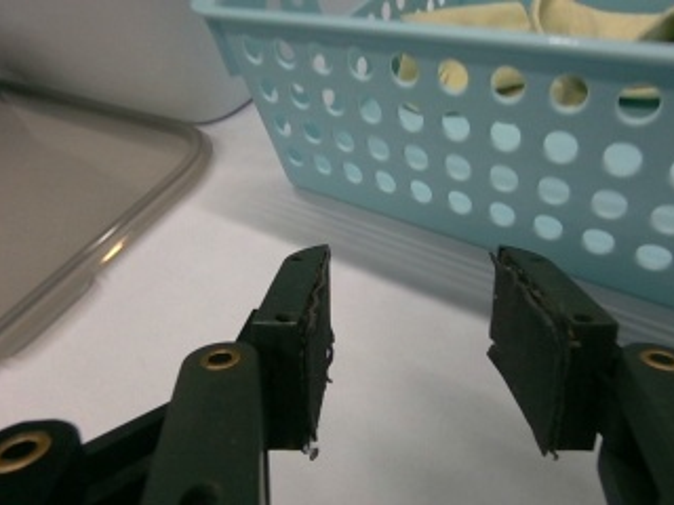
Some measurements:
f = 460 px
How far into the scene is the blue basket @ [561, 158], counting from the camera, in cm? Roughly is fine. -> 12 cm
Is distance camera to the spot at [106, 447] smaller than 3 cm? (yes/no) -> no
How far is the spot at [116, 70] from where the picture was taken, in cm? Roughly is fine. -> 27 cm
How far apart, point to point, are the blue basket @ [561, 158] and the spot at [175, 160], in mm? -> 197 mm
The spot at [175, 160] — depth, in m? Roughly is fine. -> 0.25 m
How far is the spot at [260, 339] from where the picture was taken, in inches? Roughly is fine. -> 3 in
